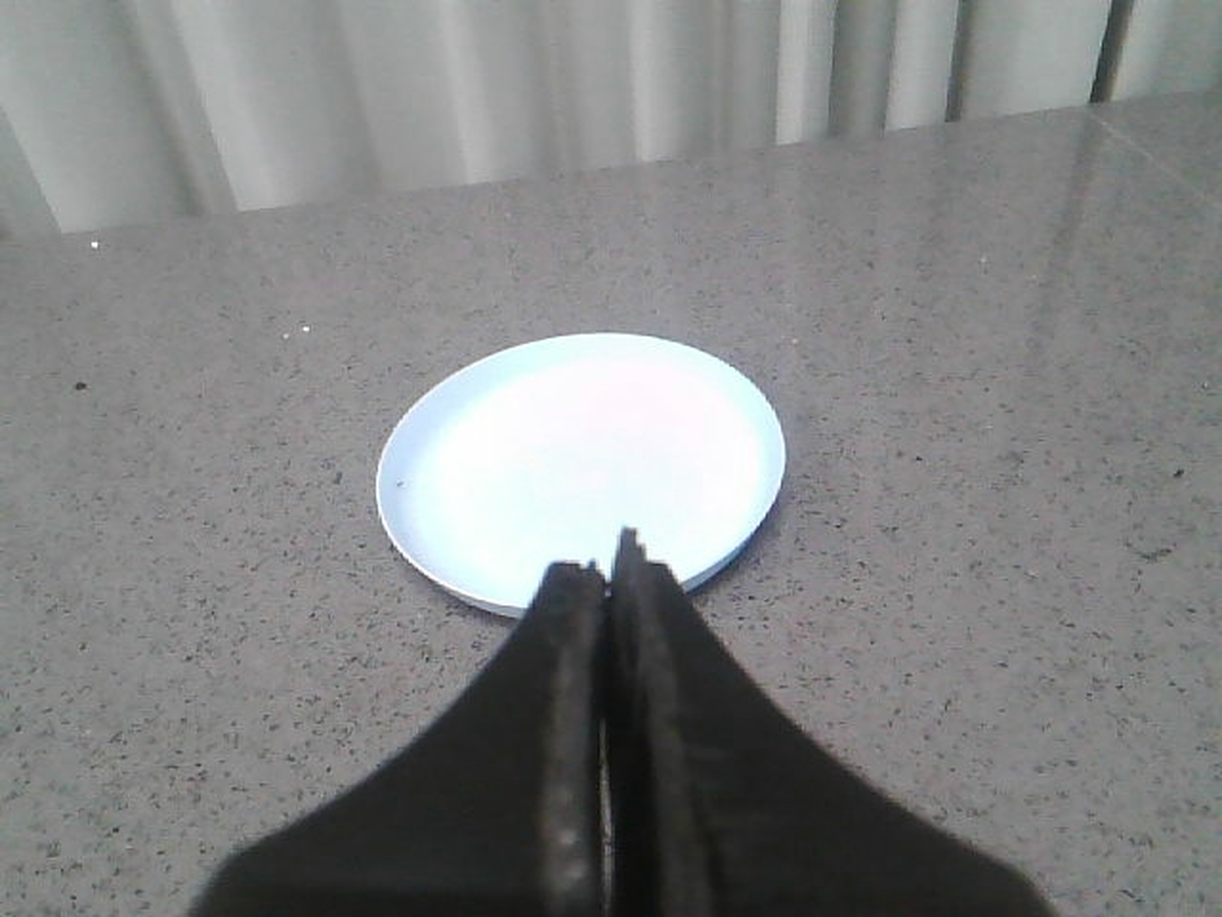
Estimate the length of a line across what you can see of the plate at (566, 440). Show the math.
Real span ≈ 18.3 cm
Edges: (379, 502), (782, 436)
Span in the image = √((782 − 379)² + (502 − 436)²) = 408 px
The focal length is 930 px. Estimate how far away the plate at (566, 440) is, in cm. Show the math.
Depth = focal length × real span ÷ span in the image = 930 × 18.3 ÷ 408 = 41.7 cm
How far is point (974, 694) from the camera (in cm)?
33.5
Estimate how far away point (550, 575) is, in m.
0.115
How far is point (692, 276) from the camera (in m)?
0.578
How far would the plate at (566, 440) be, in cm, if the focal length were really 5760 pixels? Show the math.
Depth = focal length × real span ÷ span in the image = 5760 × 18.3 ÷ 408 = 258.4 cm
